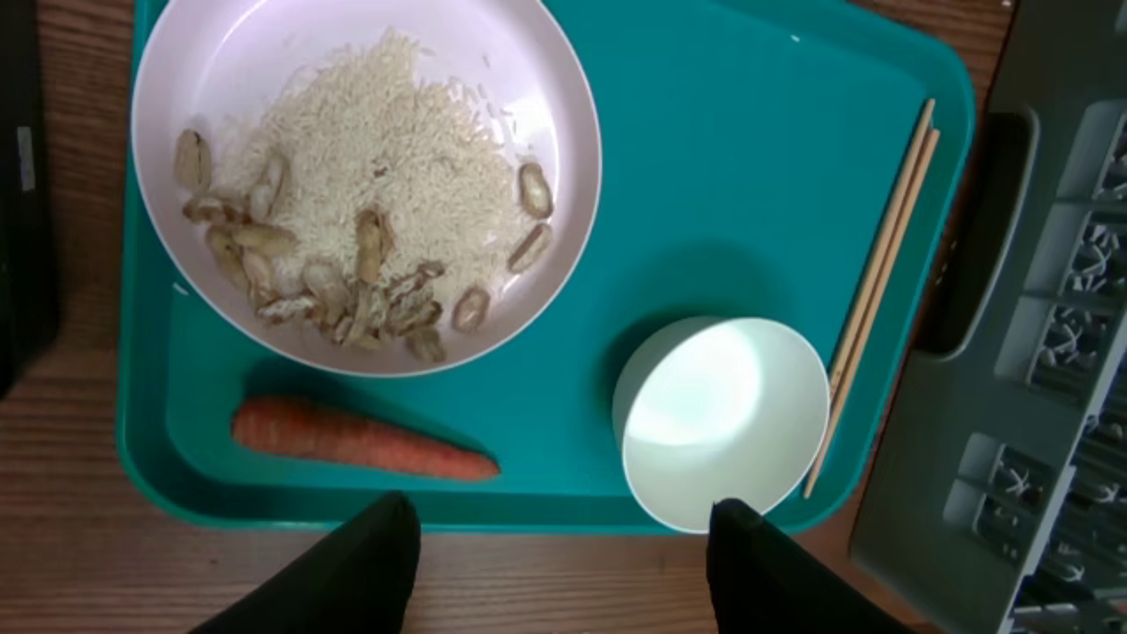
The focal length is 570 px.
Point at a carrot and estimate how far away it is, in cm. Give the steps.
Position in the image: (284, 425)
Endpoints: (235, 418), (482, 454)
Size in pixels = sqrt((482 - 235)^2 + (454 - 418)^2) = 250 px
Real size: about 11.7 cm
Depth = focal length * real size / size in pixels = 570 * 11.7 / 250 = 26.7 cm
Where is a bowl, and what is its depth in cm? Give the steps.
Position in the image: (722, 390)
Endpoints: (620, 444), (828, 392)
Size in pixels = sqrt((828 - 620)^2 + (444 - 392)^2) = 214 px
Real size: about 11.4 cm
Depth = focal length * real size / size in pixels = 570 * 11.4 / 214 = 30.4 cm
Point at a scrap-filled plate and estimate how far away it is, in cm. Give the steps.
Position in the image: (236, 51)
Endpoints: (141, 188), (599, 188)
Size in pixels = 599 - 141 = 458 px
Real size: about 18.4 cm
Depth = focal length * real size / size in pixels = 570 * 18.4 / 458 = 22.9 cm
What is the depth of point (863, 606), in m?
0.060
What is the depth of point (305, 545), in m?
0.294
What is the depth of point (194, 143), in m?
0.223
